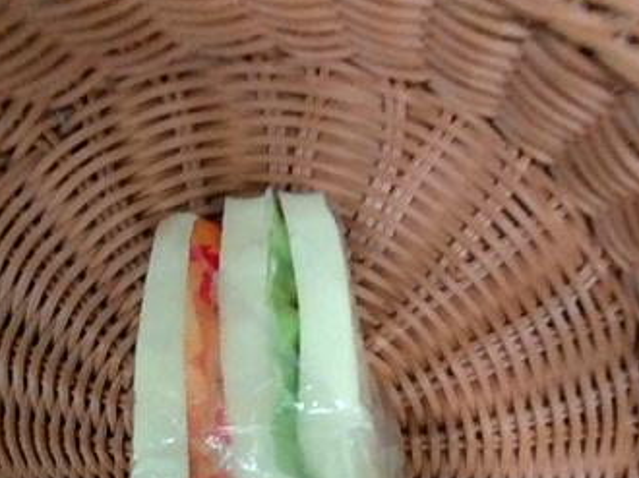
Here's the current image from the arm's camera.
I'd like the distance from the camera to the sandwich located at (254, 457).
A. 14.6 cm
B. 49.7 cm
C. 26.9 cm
A
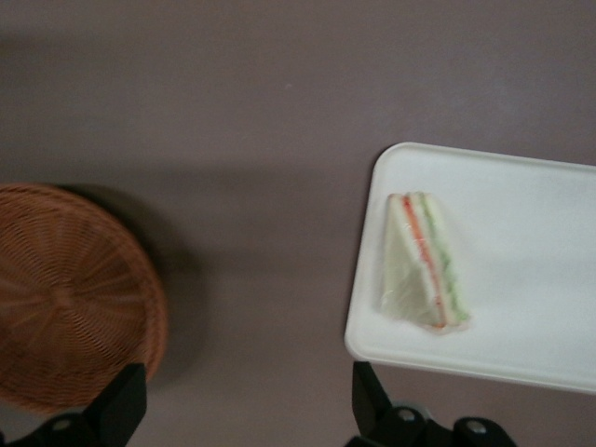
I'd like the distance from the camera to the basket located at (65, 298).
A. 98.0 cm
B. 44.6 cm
B
